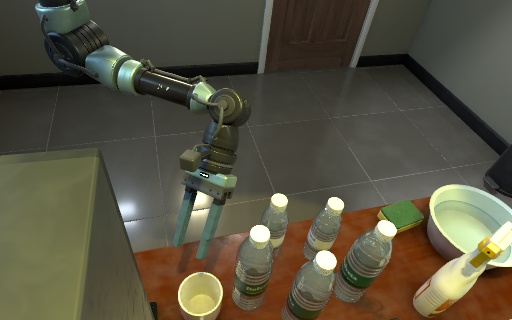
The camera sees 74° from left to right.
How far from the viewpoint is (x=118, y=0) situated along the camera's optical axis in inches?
81.97

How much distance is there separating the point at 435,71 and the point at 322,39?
0.967 metres

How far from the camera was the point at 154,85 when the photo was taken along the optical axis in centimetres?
56.7

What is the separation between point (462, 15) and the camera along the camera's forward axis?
245.5 cm

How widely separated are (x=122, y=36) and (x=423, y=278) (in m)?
2.232

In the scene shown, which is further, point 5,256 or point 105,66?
point 105,66

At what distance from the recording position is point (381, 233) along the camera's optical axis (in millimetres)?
552

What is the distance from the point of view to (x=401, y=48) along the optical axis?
9.733 ft

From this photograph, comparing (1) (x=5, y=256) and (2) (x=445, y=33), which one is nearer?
(1) (x=5, y=256)

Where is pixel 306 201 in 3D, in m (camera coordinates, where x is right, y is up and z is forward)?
(0.278, -0.229, 1.859)

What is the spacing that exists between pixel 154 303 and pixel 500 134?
99.36 inches

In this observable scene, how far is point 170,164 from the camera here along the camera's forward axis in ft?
6.396

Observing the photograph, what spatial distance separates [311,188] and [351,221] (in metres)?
1.076

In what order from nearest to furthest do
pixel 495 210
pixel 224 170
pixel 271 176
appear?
pixel 224 170, pixel 495 210, pixel 271 176

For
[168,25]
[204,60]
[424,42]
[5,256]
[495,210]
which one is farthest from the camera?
[424,42]

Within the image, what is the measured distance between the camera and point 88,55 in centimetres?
57.3

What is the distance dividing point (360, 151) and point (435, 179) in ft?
1.562

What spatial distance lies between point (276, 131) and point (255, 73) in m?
0.707

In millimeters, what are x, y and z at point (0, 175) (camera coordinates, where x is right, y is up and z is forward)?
(-191, -12, 252)

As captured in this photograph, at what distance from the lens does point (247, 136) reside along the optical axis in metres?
2.184

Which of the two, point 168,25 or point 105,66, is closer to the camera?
point 105,66

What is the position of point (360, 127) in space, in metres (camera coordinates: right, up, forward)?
(0.735, 0.228, 2.371)

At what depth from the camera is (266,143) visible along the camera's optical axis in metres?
2.156
